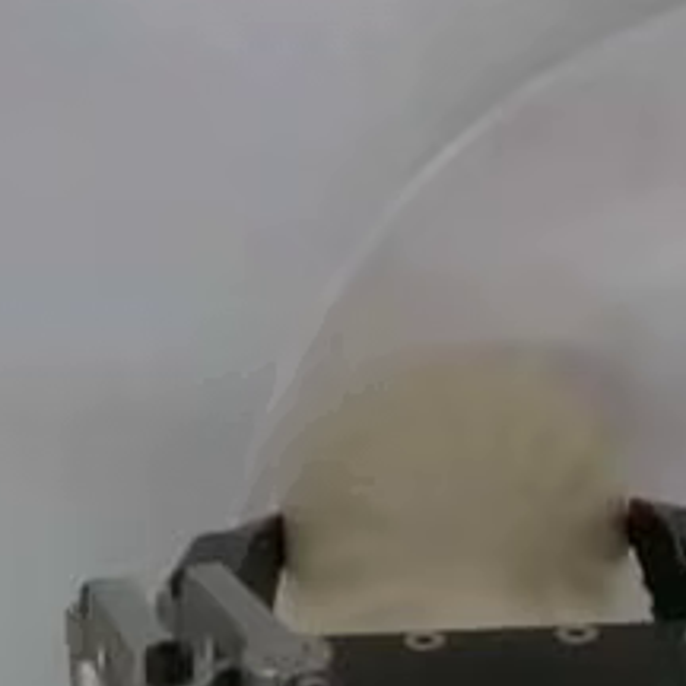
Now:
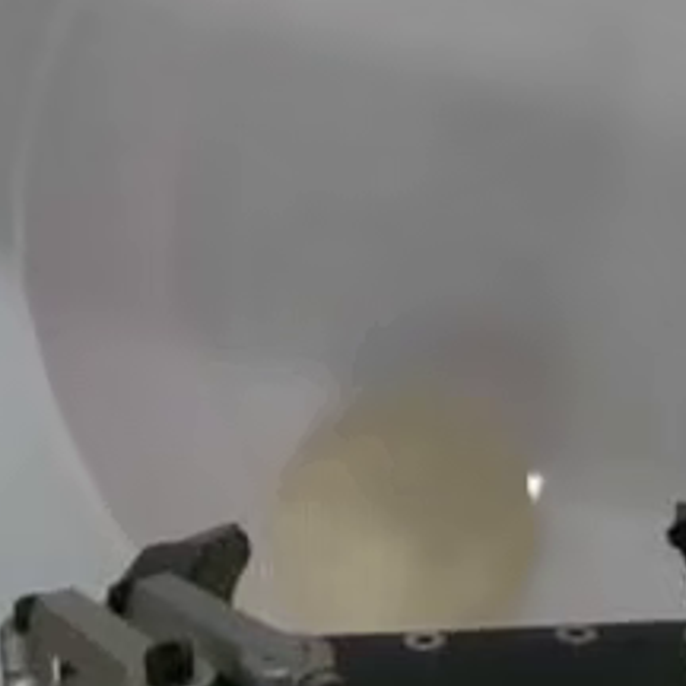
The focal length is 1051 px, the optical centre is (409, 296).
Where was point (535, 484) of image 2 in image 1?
out of view
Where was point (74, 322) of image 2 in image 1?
out of view
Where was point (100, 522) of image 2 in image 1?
out of view
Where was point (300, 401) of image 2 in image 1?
out of view
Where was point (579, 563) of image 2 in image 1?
out of view
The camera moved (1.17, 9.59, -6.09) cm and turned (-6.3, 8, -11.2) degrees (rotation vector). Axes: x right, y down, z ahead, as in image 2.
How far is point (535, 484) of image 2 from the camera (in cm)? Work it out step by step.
Same point in image 1: out of view, so can't triangulate
Estimated depth ≈ 32.8 cm
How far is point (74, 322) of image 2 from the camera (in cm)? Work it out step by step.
Same point in image 1: out of view, so can't triangulate
Estimated depth ≈ 31.4 cm
